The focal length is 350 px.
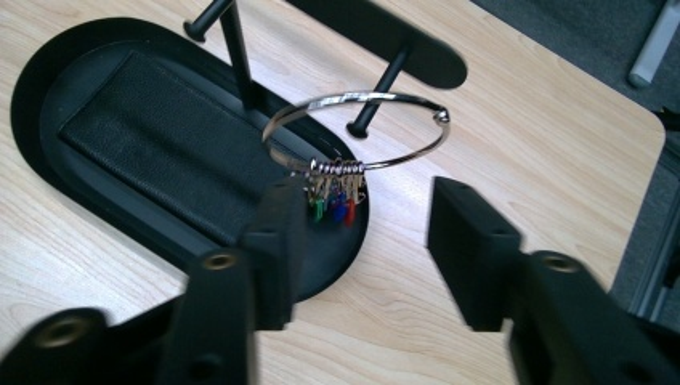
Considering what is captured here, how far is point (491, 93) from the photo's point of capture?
1.141 ft

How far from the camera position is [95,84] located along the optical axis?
0.299m

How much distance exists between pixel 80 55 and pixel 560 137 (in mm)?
453

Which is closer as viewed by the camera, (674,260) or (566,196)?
(566,196)

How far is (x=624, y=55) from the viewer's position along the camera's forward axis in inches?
46.56

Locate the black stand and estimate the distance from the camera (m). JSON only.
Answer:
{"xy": [377, 31], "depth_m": 0.137}

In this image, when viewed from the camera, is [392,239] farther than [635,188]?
No

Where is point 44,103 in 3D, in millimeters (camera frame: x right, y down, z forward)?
(-247, -74, 289)

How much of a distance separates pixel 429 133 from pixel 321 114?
0.338 ft

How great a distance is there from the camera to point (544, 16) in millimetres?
1164

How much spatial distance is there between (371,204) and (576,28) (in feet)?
4.246

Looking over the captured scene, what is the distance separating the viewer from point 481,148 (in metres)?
0.335

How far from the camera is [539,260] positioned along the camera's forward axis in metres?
0.069

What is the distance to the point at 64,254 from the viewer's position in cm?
27.2

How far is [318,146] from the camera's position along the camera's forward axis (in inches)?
12.20

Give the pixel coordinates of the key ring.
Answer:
(358, 133)

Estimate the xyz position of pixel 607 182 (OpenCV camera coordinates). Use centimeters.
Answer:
(26.8, -1.0, 34.6)

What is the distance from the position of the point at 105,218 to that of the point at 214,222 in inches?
3.34

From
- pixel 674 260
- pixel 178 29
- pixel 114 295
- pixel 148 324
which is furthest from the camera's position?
pixel 674 260
